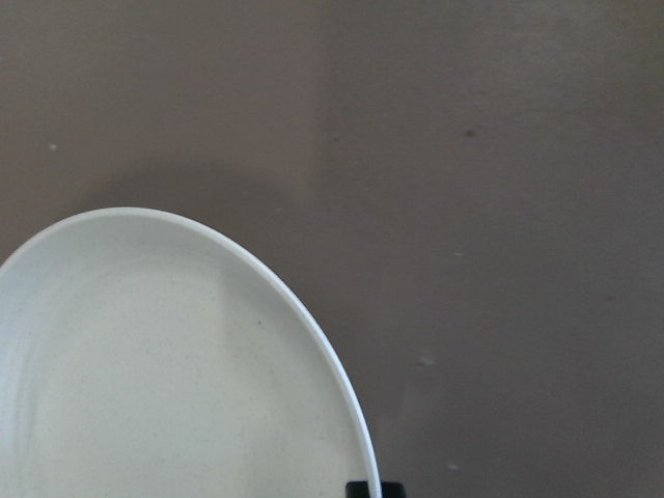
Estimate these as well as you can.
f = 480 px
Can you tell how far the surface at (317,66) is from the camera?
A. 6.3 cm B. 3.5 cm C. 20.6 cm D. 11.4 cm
C.
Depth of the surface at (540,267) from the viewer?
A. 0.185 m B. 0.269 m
A.
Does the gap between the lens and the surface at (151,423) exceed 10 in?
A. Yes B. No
B.
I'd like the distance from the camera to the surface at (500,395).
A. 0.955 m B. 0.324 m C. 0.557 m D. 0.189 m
D.
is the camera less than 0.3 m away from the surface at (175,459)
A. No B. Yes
B.
